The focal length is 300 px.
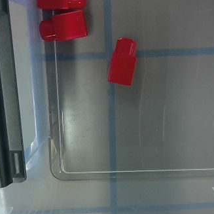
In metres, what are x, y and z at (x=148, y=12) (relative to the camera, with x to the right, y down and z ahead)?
(0.054, -0.124, 0.407)

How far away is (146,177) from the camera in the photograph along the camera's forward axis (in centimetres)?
45.4

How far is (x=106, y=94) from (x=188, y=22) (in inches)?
5.68

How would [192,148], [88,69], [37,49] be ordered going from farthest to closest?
1. [192,148]
2. [88,69]
3. [37,49]

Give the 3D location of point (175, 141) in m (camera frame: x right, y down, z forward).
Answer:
(0.099, 0.050, 0.444)

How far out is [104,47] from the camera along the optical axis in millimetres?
414

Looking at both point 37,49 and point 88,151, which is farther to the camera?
point 88,151

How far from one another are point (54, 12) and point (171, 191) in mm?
306

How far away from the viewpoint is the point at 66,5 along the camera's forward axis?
0.365m

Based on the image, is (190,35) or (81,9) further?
(190,35)

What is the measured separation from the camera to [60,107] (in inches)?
16.80

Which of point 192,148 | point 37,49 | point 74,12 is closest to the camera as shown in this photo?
point 74,12

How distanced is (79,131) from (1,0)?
0.232 meters

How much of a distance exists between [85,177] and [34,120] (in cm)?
13.3

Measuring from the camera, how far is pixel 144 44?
416 millimetres

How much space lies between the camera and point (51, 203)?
17.93 inches

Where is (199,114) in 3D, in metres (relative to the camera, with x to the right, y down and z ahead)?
(0.132, 0.011, 0.438)

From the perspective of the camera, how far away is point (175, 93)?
1.413 ft

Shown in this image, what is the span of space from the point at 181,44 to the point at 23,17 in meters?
0.208

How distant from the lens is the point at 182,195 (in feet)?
1.519

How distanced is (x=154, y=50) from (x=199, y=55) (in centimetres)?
6.1

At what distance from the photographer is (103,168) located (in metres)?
0.448

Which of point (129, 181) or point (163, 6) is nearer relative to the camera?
point (163, 6)
